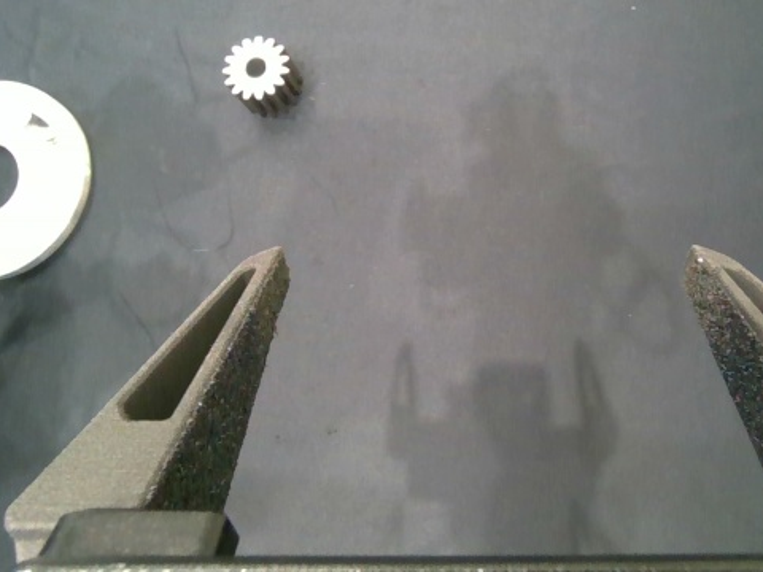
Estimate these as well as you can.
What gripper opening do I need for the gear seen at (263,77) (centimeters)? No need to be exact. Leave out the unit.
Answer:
4
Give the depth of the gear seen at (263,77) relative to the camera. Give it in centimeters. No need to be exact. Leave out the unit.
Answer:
32
